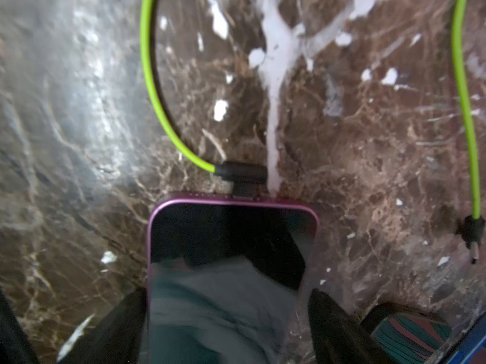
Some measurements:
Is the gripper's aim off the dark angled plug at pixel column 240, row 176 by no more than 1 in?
no
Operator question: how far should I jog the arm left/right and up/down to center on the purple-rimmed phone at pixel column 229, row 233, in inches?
About 0.1 in to the right and 1.4 in up.
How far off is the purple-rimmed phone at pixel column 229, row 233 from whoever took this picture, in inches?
Somewhere near 3.3 in.
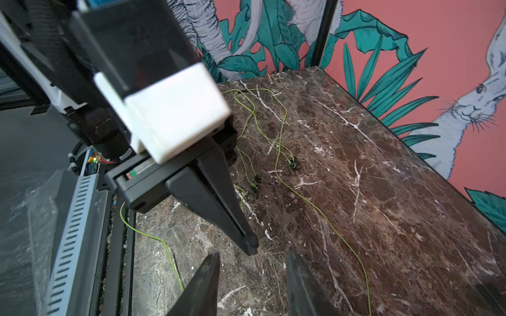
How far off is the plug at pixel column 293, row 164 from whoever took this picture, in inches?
Somewhere near 17.5 in.
